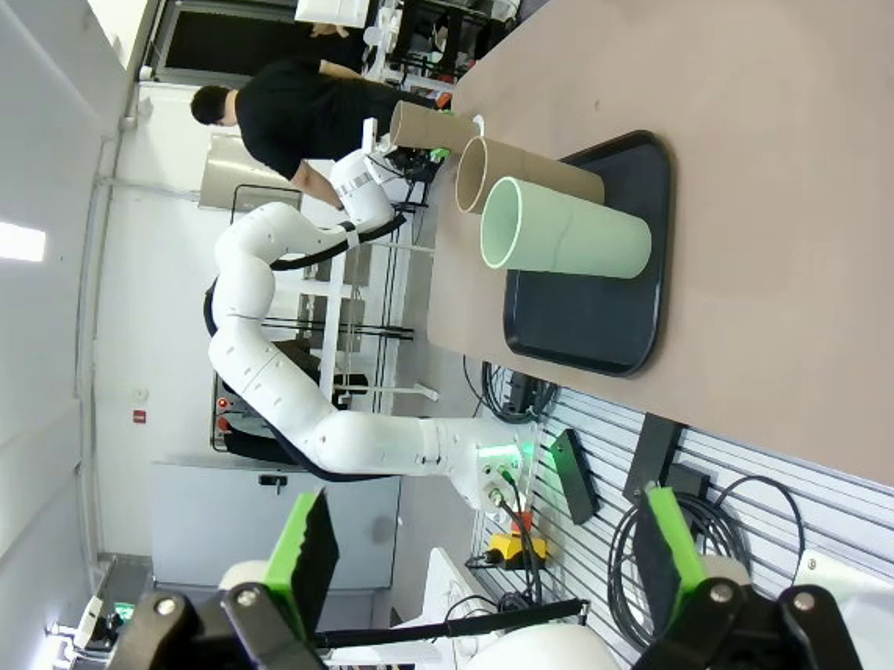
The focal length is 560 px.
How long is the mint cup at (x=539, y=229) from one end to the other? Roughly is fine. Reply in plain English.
It comes to about 17 cm.
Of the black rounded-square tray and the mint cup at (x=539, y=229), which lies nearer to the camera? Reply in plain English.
That's the mint cup.
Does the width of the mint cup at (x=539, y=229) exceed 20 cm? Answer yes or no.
No
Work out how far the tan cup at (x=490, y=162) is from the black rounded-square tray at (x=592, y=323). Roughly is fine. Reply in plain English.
Looks like 22 cm.
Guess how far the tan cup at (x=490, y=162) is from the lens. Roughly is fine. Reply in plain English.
It's about 56 cm away.
